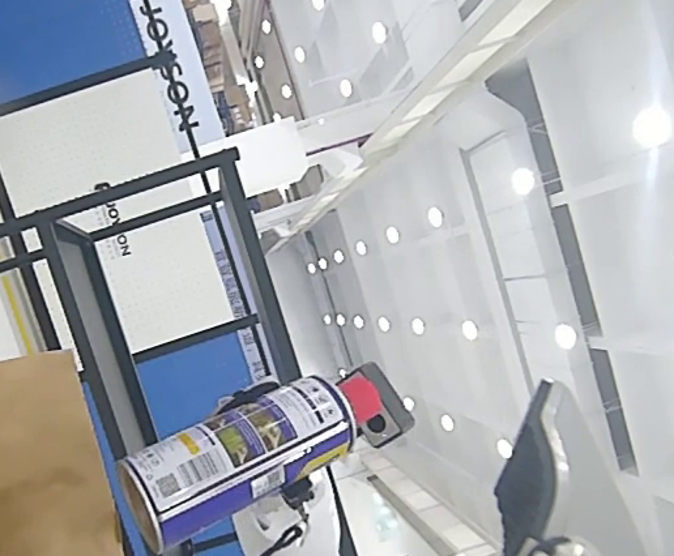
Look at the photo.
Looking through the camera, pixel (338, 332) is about 7.28 m away.
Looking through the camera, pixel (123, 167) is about 3.16 m away.
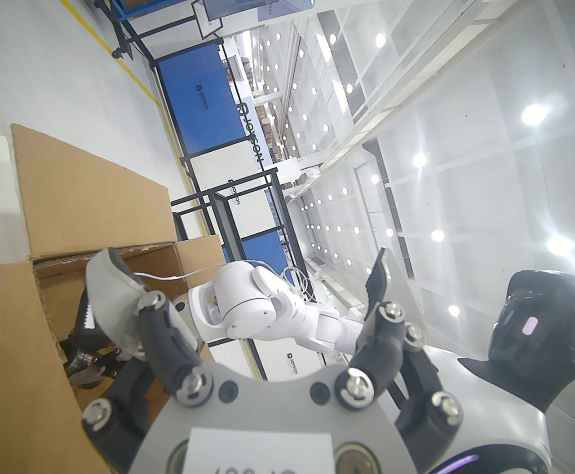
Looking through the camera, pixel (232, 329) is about 0.29 m away.
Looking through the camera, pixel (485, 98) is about 3.51 m away.
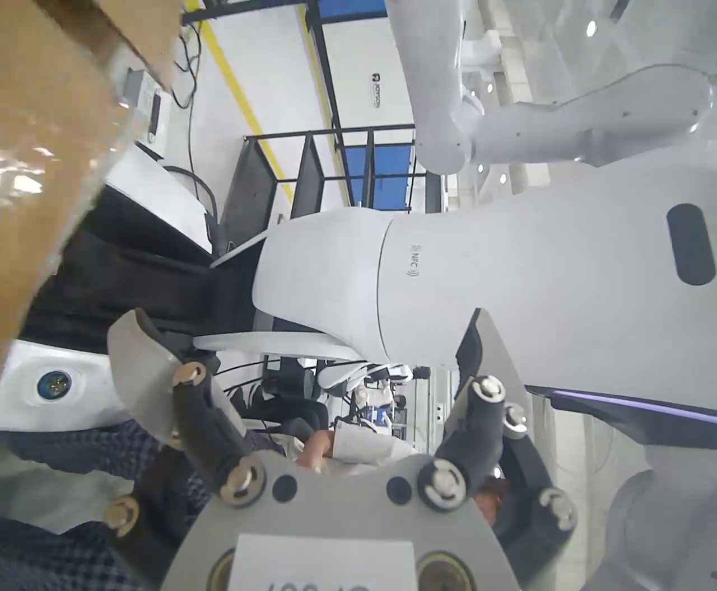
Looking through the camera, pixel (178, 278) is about 0.64 m away.
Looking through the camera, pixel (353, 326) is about 0.33 m away.
